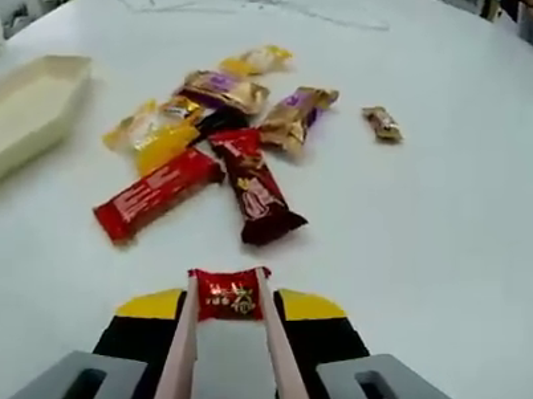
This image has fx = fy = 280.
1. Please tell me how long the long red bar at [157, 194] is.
0.09 meters.
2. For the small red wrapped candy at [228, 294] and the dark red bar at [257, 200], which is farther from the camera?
The dark red bar.
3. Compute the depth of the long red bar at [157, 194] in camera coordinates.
0.17 meters.
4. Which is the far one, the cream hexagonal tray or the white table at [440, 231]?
The cream hexagonal tray.
